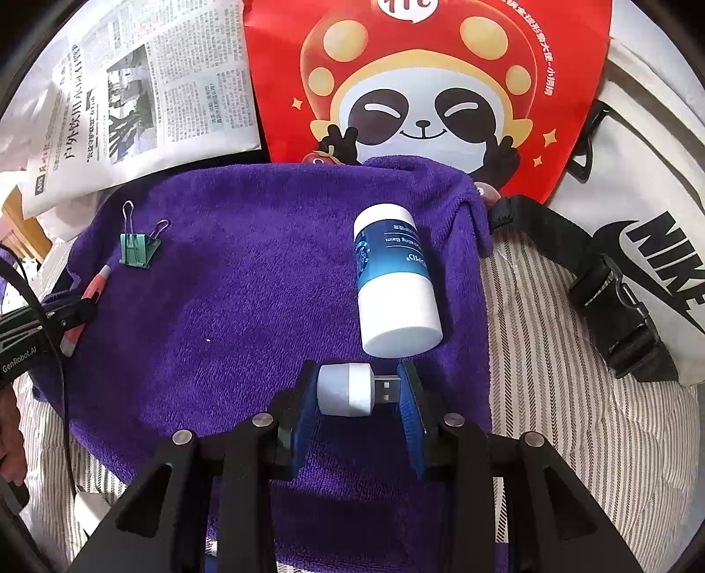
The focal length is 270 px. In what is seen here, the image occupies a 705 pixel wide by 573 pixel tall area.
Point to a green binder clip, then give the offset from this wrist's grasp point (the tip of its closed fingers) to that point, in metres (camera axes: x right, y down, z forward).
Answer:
(139, 251), offset (-0.174, -0.074, 0.032)

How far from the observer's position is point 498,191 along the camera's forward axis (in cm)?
17.1

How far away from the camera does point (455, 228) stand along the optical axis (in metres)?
0.141

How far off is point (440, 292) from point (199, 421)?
143 millimetres

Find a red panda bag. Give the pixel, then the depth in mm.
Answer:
(423,88), 121 mm

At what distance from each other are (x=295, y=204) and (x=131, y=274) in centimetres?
15.0

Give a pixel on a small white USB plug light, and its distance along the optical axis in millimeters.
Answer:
(348, 390), 102 millimeters

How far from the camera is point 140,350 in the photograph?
0.432ft

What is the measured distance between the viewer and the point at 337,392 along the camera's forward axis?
10.1cm

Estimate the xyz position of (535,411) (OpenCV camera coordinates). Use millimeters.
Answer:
(98, 62, 117)

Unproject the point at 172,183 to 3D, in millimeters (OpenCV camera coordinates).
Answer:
(-162, -102, 180)

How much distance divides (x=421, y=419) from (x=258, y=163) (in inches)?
8.15

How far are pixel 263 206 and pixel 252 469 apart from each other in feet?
0.582

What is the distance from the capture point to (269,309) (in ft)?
0.483

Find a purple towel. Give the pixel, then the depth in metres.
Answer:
(243, 309), 0.148 metres

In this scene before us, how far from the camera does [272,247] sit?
17.1cm

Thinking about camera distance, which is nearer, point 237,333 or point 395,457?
point 395,457

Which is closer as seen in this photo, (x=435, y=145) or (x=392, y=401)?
(x=392, y=401)

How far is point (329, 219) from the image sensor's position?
7.01 inches

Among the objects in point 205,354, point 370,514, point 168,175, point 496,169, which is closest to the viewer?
point 370,514

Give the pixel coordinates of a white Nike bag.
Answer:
[652,247]

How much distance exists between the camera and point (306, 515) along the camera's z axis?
0.090 metres
